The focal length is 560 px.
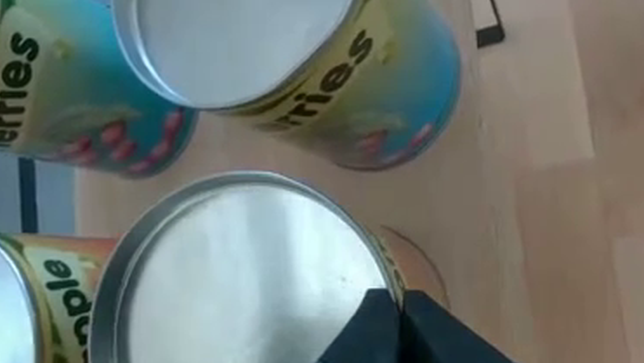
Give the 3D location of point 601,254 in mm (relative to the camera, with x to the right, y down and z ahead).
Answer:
(158, 41, 308)

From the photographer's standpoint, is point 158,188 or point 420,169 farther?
point 158,188

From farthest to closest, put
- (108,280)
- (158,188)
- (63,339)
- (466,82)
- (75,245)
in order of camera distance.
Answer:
(158,188) → (466,82) → (75,245) → (63,339) → (108,280)

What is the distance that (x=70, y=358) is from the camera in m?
0.151

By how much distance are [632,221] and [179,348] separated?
10.67 inches

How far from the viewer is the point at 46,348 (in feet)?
0.478

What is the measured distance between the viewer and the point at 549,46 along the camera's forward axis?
33.6 cm

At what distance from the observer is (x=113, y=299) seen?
13.1 cm

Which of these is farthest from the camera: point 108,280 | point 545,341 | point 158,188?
point 545,341

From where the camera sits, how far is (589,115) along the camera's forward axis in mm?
321

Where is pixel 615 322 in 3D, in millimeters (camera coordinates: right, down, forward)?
(163, 78, 300)

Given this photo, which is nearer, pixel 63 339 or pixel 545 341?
pixel 63 339

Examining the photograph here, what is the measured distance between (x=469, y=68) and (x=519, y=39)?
162 mm

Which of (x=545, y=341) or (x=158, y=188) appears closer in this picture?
(x=158, y=188)

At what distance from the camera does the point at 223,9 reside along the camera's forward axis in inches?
5.16

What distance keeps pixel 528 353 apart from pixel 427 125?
19.2 cm

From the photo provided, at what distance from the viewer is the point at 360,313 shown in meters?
0.092

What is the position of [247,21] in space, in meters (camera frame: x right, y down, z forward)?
(-0.016, -0.035, 0.128)

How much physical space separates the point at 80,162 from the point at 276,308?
0.472 ft

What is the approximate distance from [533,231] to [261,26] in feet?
0.820

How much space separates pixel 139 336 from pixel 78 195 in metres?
0.168

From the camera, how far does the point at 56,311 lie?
5.97 inches

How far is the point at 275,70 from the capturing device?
124mm
